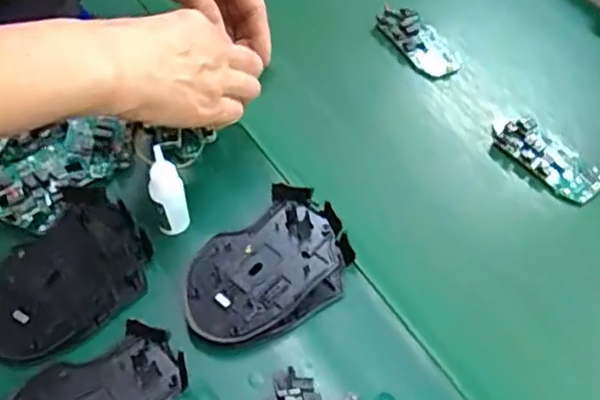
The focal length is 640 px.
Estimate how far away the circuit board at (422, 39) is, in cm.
58.7
